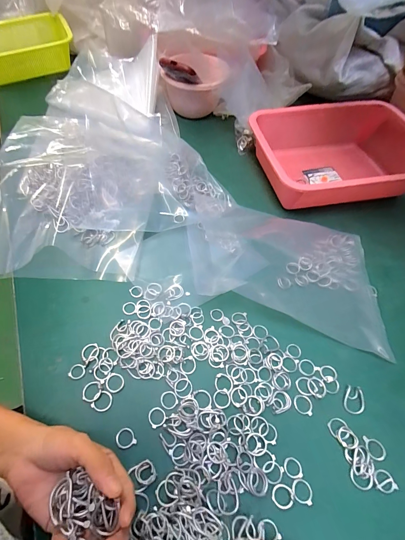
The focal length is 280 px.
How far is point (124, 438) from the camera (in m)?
0.315
